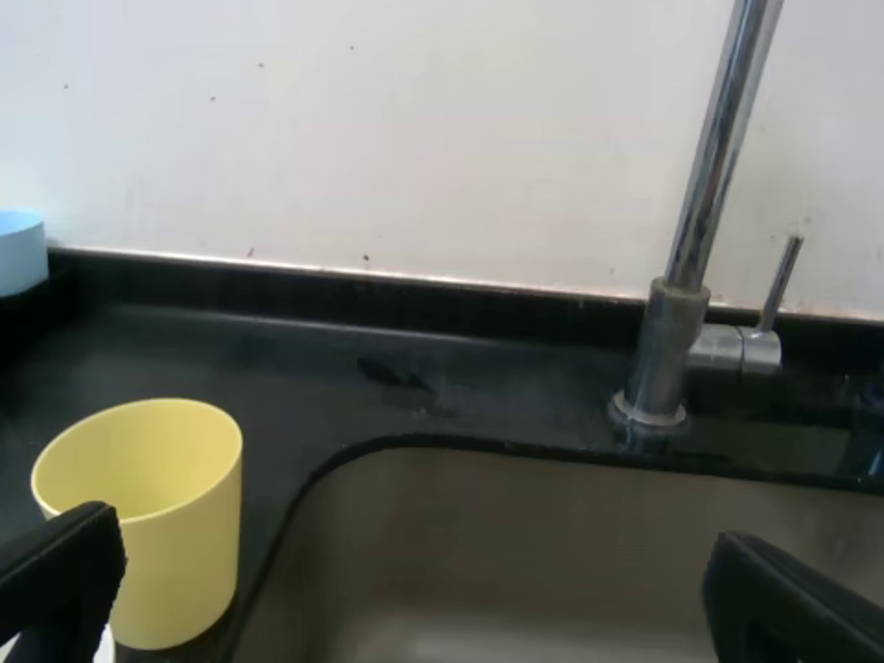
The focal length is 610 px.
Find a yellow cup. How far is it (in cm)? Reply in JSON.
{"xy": [148, 459], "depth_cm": 27.9}
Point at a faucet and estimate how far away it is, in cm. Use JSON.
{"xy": [684, 343], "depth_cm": 38.4}
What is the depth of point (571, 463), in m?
0.386
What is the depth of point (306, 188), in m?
0.491
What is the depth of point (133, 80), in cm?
46.9
